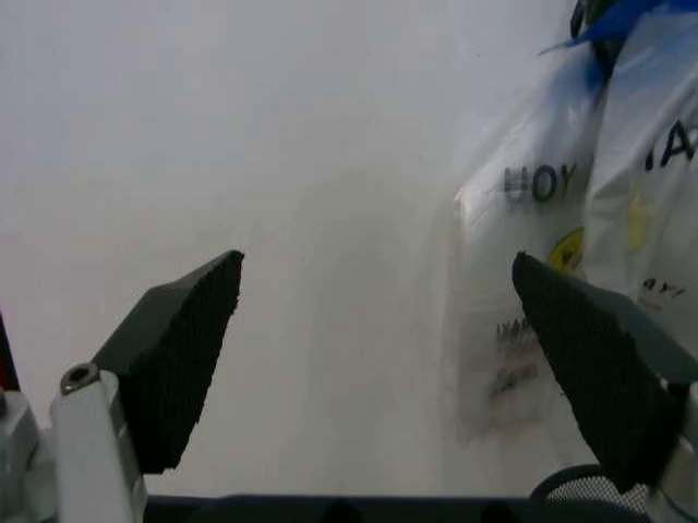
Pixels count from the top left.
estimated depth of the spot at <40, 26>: 0.41 m
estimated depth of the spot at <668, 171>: 0.39 m
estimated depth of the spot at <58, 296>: 0.49 m
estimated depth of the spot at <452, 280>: 0.44 m
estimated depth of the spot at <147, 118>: 0.44 m
